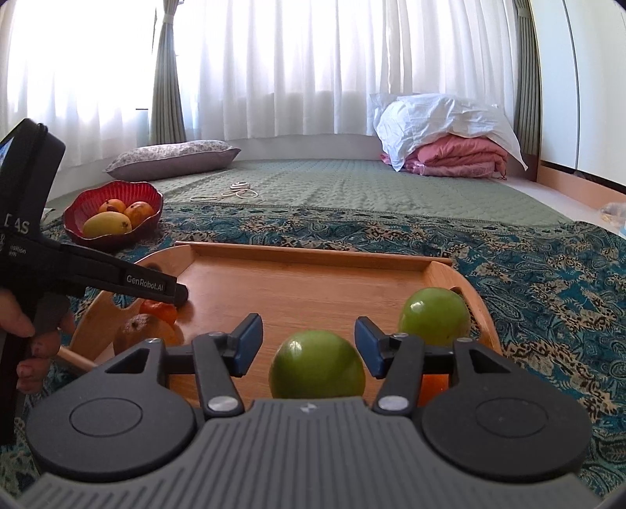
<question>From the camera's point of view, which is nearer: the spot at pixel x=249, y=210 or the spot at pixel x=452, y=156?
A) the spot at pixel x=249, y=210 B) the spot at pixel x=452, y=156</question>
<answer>A)</answer>
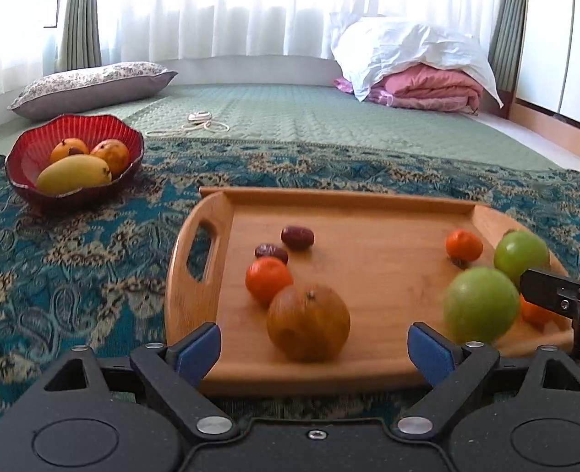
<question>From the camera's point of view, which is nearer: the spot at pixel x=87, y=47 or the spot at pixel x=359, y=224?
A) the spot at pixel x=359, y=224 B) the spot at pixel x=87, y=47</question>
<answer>A)</answer>
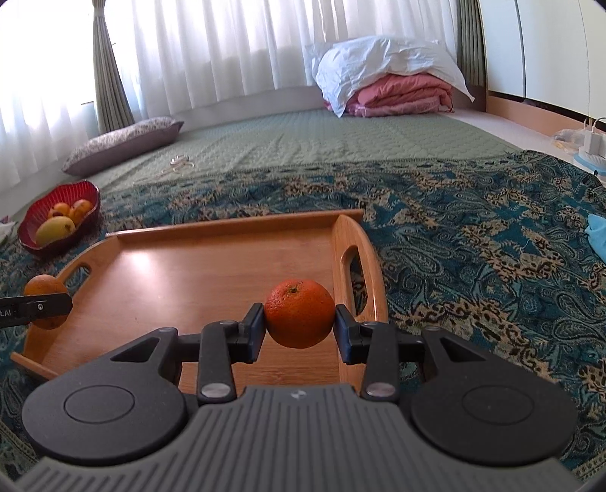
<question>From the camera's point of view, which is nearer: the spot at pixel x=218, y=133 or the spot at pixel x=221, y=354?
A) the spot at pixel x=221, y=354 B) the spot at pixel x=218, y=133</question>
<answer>A)</answer>
